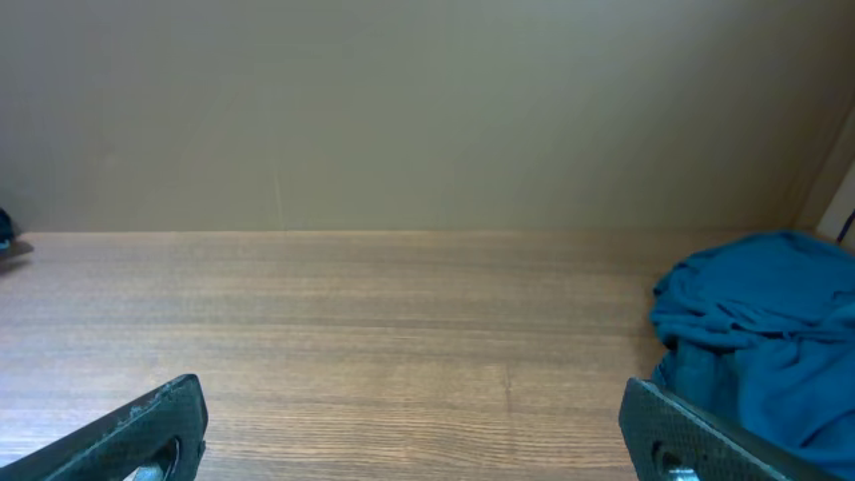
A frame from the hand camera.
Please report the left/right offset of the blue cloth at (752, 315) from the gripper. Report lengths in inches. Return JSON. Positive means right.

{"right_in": 10.5}

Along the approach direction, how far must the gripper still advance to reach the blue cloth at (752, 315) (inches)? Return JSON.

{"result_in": 8.7}

